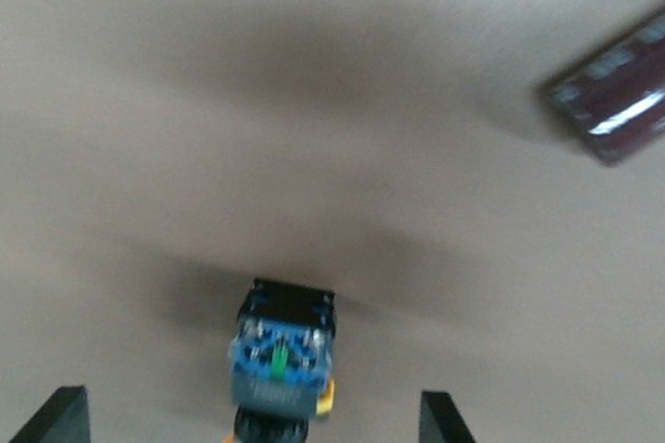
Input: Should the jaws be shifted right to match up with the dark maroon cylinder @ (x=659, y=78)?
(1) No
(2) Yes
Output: (2) Yes
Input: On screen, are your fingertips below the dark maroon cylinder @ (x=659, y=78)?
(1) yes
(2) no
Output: (1) yes
